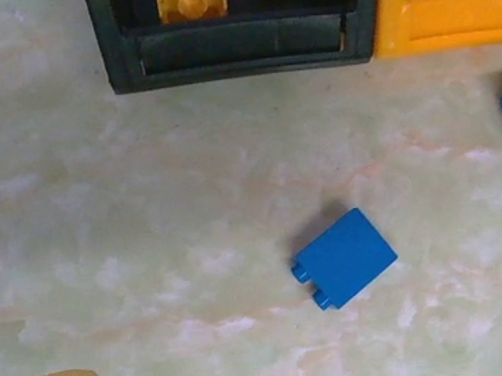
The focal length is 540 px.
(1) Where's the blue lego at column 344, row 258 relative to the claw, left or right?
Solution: right
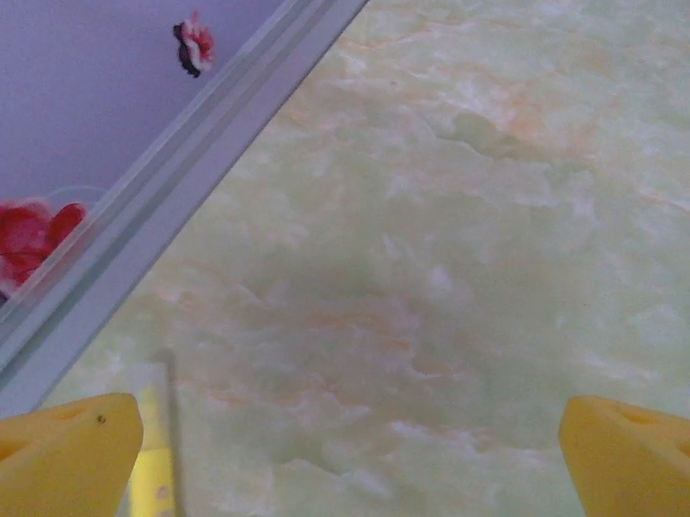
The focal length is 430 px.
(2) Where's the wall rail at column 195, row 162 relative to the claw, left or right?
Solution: left
